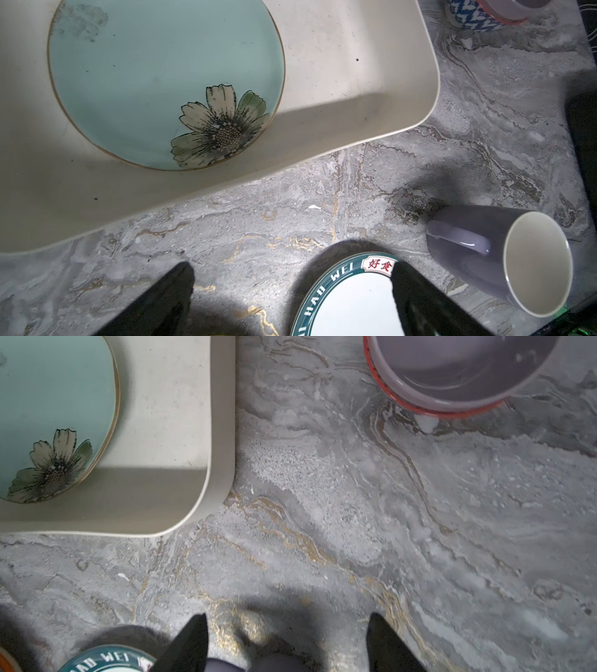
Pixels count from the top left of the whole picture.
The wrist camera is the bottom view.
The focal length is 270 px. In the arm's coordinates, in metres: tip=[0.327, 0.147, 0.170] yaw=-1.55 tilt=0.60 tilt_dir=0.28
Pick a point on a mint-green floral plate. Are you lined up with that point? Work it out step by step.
Mint-green floral plate: pixel (37, 392)
Spot straight below the gripper: (313, 552)
Offset right in the image ≈ -0.310 m
Offset up in the image ≈ 0.160 m
Image right, in the arm's axes = (cos(yaw), sin(yaw)) = (cos(-1.55), sin(-1.55)) = (0.021, -1.000)
Image up, in the arm's axes = (-sin(yaw), cos(yaw)) = (1.000, 0.021)
Move = offset right × image right + offset up × image up = -0.310 × (0.021, -1.000) + 0.160 × (1.000, 0.021) = (0.153, 0.313) m
Target = tip + move = (0.327, 0.147) + (0.153, 0.313) = (0.480, 0.460) m
Distance to move = √(0.153² + 0.313²) = 0.348 m
Lined up (within 0.02 m)? 0.348 ≥ 0.02, so no
